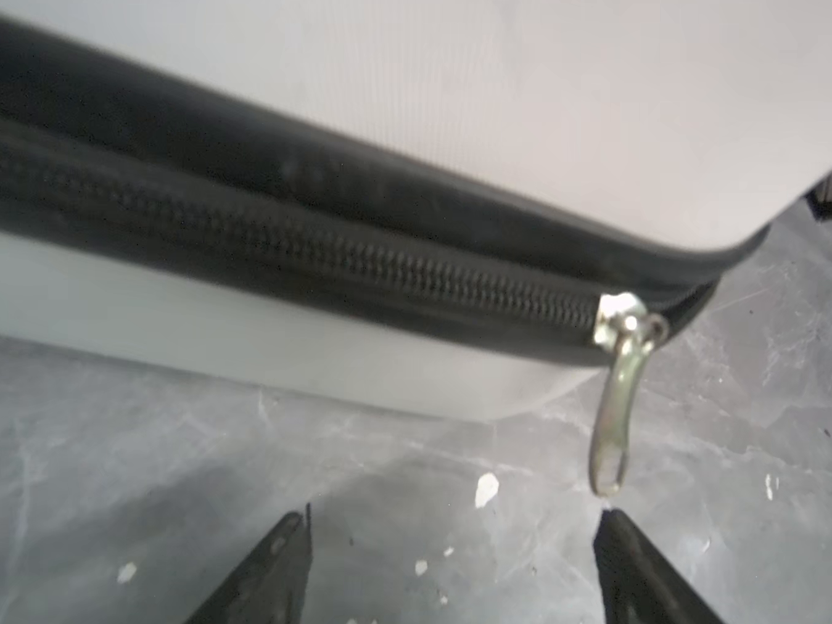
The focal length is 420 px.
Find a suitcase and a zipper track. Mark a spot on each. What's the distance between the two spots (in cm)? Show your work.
Suitcase: at (406, 167), depth ≈ 7.0 cm
Zipper track: at (229, 211), depth ≈ 7.4 cm
Difference across the image ≈ 3.3 cm
Depth difference = 7.4 − 7.0 = 0.4 cm
Straight-line distance = √(difference across the image² + depth difference²) = √(3.3² + 0.4²) = 3.3 cm
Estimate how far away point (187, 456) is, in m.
0.146
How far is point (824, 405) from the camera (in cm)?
24.1
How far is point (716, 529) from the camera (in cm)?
18.2
